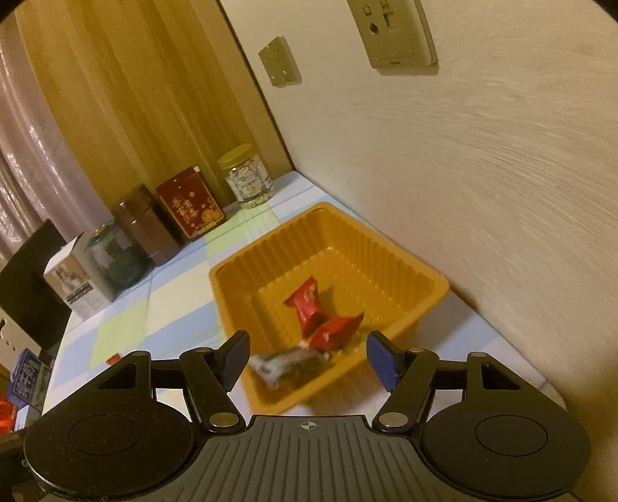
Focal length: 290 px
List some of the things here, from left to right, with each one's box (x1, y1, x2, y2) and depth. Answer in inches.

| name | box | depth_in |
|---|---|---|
| white cardboard box | [44, 233, 115, 320] | 21.7 |
| dark glass jar | [87, 220, 153, 293] | 24.5 |
| brown cylindrical canister | [112, 185, 181, 266] | 23.4 |
| dark red box | [156, 166, 226, 239] | 24.5 |
| yellow plastic basket | [210, 203, 449, 414] | 16.0 |
| jar with yellow lid | [218, 144, 274, 209] | 25.3 |
| clear plastic packet | [248, 342, 330, 389] | 10.5 |
| red snack packet | [284, 276, 328, 338] | 13.3 |
| red snack packet | [309, 313, 364, 351] | 11.5 |

